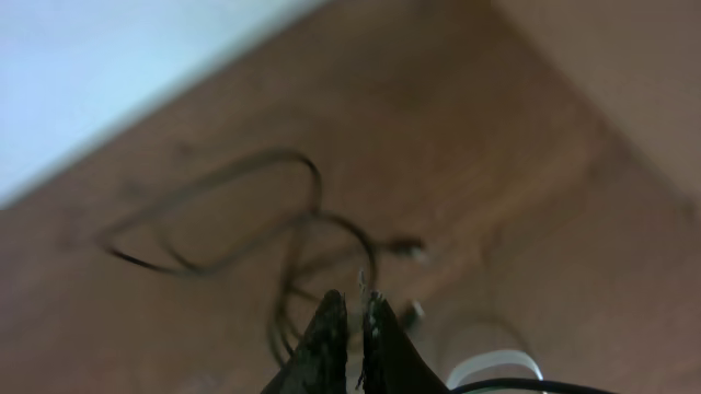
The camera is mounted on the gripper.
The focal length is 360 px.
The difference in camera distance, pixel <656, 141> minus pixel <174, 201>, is -7 cm.
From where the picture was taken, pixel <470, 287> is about 33 cm away.
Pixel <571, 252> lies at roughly 32 cm from the camera.
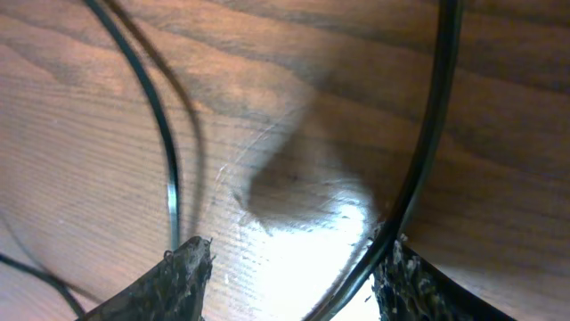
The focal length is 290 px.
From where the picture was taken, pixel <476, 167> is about 8 cm away.
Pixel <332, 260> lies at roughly 11 cm from the camera.
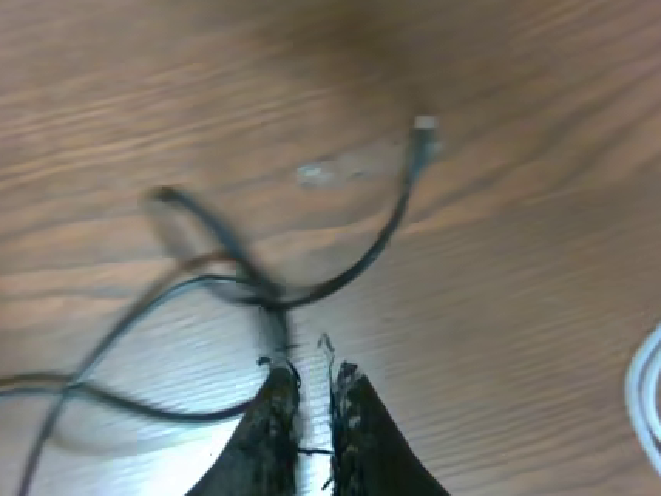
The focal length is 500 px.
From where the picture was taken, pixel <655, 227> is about 29 cm away.
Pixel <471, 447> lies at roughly 29 cm from the camera.
